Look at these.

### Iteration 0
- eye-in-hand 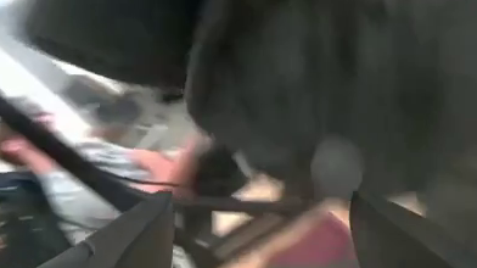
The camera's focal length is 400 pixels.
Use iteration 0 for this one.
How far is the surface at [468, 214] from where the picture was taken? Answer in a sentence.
The distance from the camera to the surface at [468, 214] comes out to 19.2 inches.

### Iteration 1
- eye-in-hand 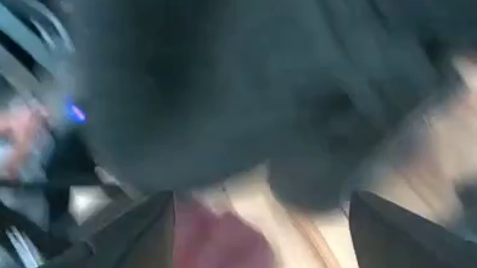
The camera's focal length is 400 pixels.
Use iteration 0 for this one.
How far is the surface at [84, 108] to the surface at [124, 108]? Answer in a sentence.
The estimated distance from the surface at [124, 108] to the surface at [84, 108] is 19.1 inches.
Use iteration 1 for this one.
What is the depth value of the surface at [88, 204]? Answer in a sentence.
Along the camera's viewing axis, the surface at [88, 204] is 30.4 inches out.

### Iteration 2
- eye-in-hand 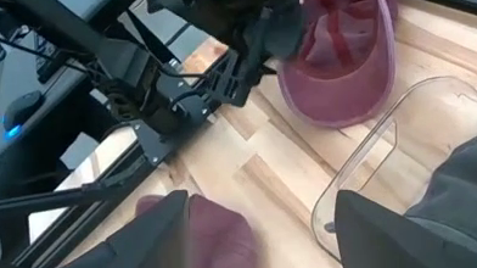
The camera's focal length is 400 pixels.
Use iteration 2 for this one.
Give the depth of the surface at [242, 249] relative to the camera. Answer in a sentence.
The range from the camera to the surface at [242, 249] is 17.0 inches.
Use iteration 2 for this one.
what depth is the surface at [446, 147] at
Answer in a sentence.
The distance from the camera to the surface at [446, 147] comes out to 15.6 inches.
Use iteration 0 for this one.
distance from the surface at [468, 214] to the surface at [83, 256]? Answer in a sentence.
The Euclidean distance from the surface at [468, 214] to the surface at [83, 256] measures 20.7 inches.
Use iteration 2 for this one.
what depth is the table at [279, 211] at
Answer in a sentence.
From the lens, the table at [279, 211] is about 18.2 inches away.
